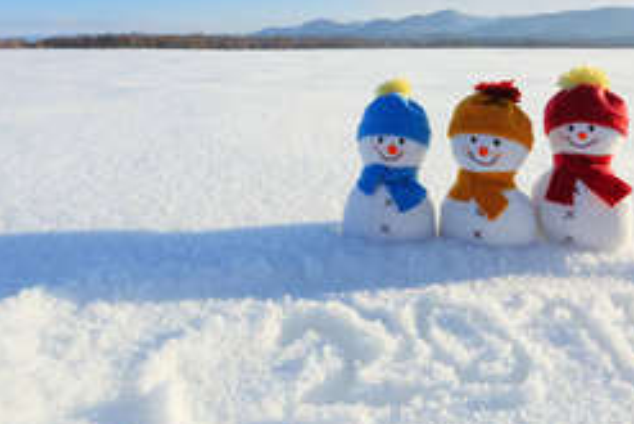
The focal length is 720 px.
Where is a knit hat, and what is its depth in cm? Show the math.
Location: (494, 114)
Endpoints: (455, 109), (530, 119)
Span in pixels = sqrt((530 - 455)^2 + (119 - 109)^2) = 76 px
Physical span ≈ 6.2 cm
Distance from the camera = focal length * physical span / span in pixels = 720 * 6.2 / 76 = 58.7 cm
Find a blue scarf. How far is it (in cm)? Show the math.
Location: (394, 183)
Endpoints: (363, 173), (424, 194)
Span in pixels = sqrt((424 - 363)^2 + (194 - 173)^2) = 65 px
Physical span ≈ 5.5 cm
Distance from the camera = focal length * physical span / span in pixels = 720 * 5.5 / 65 = 60.9 cm
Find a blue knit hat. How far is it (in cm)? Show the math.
Location: (394, 114)
Endpoints: (365, 109), (427, 119)
Span in pixels = sqrt((427 - 365)^2 + (119 - 109)^2) = 63 px
Physical span ≈ 5.3 cm
Distance from the camera = focal length * physical span / span in pixels = 720 * 5.3 / 63 = 60.6 cm
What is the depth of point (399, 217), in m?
0.609
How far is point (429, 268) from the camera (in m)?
0.575
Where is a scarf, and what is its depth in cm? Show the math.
Location: (589, 178)
Endpoints: (550, 178), (632, 188)
Span in pixels = sqrt((632 - 550)^2 + (188 - 178)^2) = 83 px
Physical span ≈ 6.9 cm
Distance from the camera = focal length * physical span / span in pixels = 720 * 6.9 / 83 = 59.9 cm
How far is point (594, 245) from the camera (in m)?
0.592
